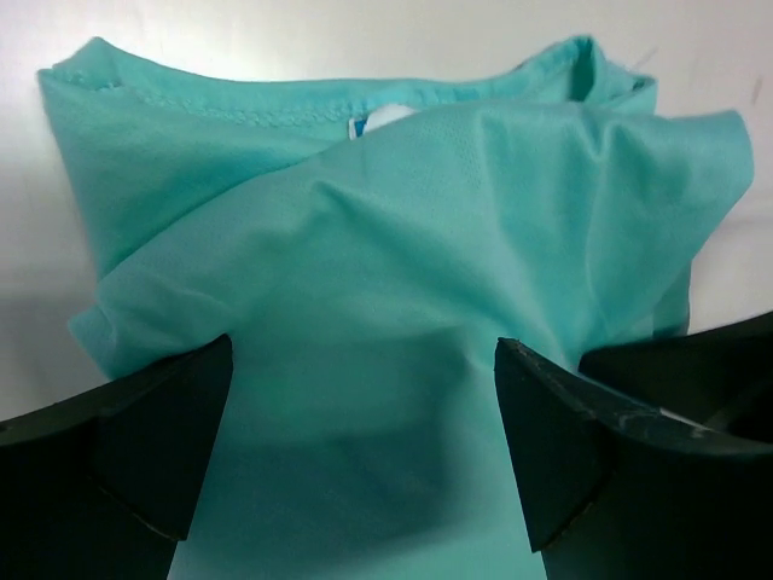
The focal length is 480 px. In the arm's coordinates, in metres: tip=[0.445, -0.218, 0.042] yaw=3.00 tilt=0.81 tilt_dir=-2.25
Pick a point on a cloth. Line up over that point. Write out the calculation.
Cloth: at (535, 210)
Going straight down, the gripper lands at: (350, 341)
Offset right in the picture ~ 0.072 m
Offset up in the picture ~ 0.041 m
Picture right, in the arm's axes = (cos(yaw), sin(yaw)) = (cos(3.00), sin(3.00)) = (-0.990, 0.141)
Picture up, in the arm's axes = (-sin(yaw), cos(yaw)) = (-0.141, -0.990)
Move = offset right * picture right + offset up * picture up = 0.072 * (-0.990, 0.141) + 0.041 * (-0.141, -0.990) = (-0.077, -0.030) m
Target = tip + move = (0.445, -0.218) + (-0.077, -0.030) = (0.368, -0.248) m
Distance to move = sqrt((-0.077)**2 + (-0.030)**2) = 0.083 m
Already lined up (within 0.02 m)? 0.083 >= 0.02, so no
